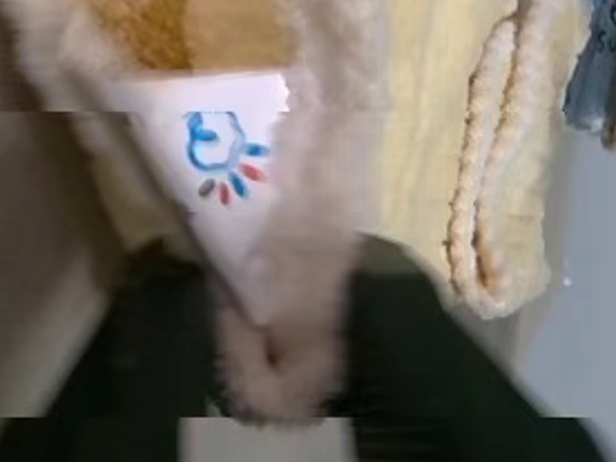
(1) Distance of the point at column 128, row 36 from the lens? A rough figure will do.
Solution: ~0.10 m.
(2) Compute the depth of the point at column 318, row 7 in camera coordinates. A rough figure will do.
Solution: ~0.10 m.
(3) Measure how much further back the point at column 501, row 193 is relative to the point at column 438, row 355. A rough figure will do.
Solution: ~0.19 m.
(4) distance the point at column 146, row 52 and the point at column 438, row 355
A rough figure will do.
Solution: ~0.05 m.
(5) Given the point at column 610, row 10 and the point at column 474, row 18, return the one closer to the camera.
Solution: The point at column 474, row 18.
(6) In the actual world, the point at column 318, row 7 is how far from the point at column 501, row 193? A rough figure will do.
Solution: ~0.19 m.
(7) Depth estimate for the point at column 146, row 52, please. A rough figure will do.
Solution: ~0.10 m.
